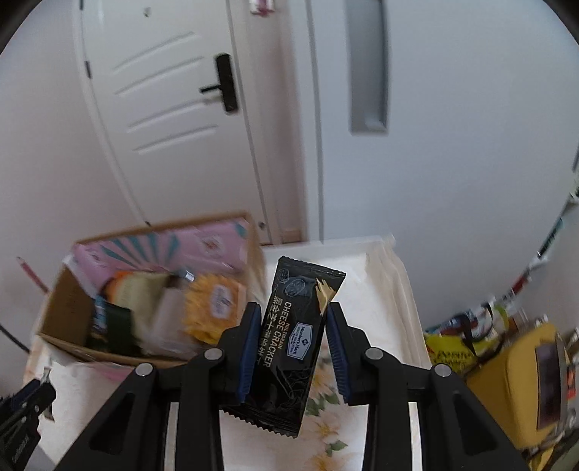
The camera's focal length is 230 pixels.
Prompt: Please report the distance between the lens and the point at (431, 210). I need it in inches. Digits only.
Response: 12.3

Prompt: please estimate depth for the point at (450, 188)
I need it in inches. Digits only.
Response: 11.3

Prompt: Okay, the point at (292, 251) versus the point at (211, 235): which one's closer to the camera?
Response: point at (211, 235)

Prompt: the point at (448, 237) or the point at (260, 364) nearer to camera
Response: point at (260, 364)

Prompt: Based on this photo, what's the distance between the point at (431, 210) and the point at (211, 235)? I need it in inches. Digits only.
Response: 12.6

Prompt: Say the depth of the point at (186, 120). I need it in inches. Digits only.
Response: 35.4

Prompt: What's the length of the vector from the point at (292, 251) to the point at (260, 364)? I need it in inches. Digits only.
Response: 8.5

